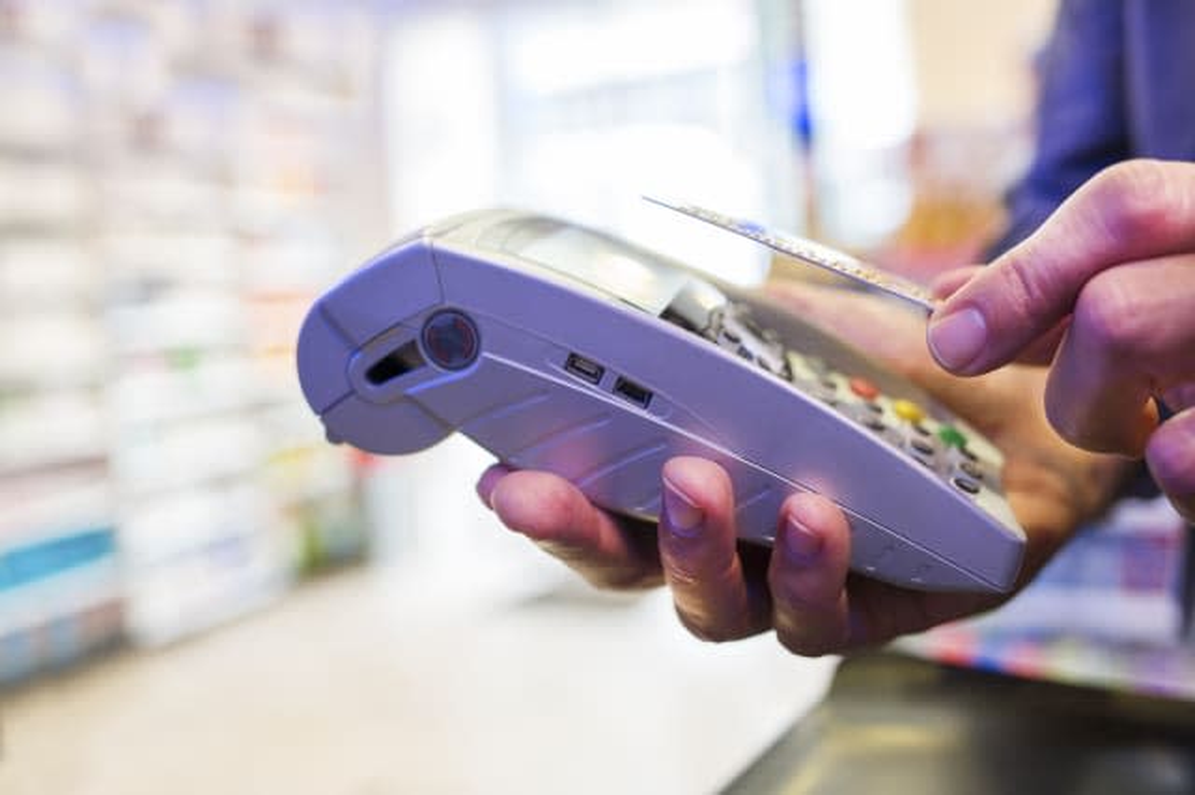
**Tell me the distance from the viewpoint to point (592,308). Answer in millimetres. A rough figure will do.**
approximately 335 mm

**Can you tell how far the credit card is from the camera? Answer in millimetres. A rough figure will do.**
approximately 324 mm

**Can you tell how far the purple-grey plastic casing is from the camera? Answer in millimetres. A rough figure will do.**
approximately 344 mm

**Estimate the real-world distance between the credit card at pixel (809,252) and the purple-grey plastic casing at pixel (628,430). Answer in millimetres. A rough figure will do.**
approximately 61 mm

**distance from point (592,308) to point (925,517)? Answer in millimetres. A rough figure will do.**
approximately 92 mm

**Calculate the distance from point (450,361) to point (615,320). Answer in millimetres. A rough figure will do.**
approximately 43 mm

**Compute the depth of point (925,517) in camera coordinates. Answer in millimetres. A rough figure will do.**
approximately 338 mm

